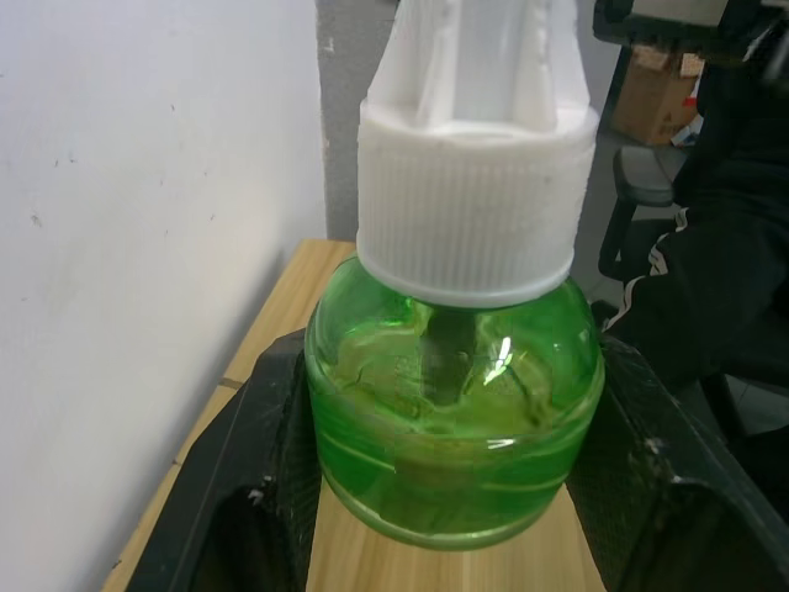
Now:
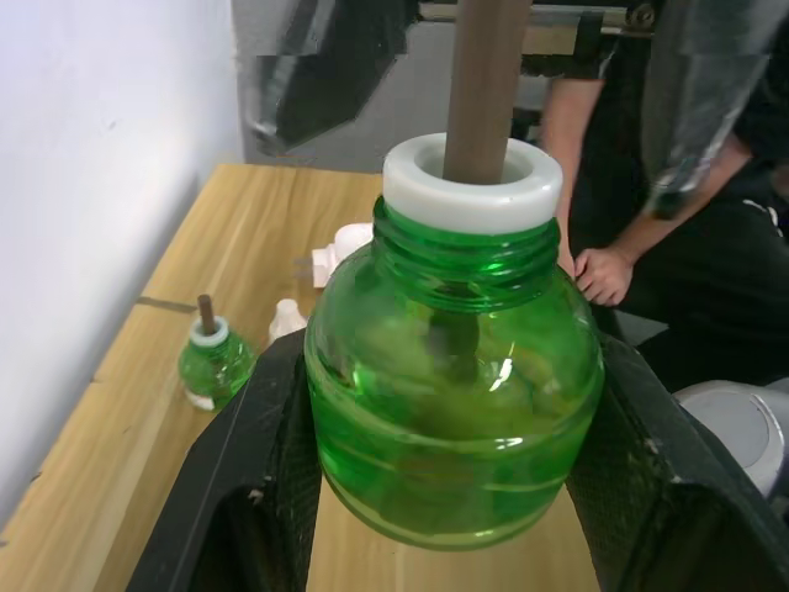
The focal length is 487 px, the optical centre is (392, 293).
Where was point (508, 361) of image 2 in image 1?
moved
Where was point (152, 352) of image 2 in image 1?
hidden
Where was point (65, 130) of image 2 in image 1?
[171, 228]
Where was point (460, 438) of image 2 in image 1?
moved
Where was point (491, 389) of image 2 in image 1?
moved
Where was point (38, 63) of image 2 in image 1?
[155, 173]
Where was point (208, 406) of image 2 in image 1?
hidden
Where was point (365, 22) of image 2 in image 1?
moved
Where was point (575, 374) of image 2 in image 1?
on the gripper
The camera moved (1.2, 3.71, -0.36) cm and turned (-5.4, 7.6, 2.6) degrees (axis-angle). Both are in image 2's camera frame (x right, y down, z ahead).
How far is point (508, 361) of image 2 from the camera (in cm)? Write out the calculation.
Match in image 1: it moved, so can't triangulate
Estimated depth ≈ 6.2 cm
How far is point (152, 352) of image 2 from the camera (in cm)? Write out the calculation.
Match in image 1: hidden, so can't triangulate
Estimated depth ≈ 34.8 cm
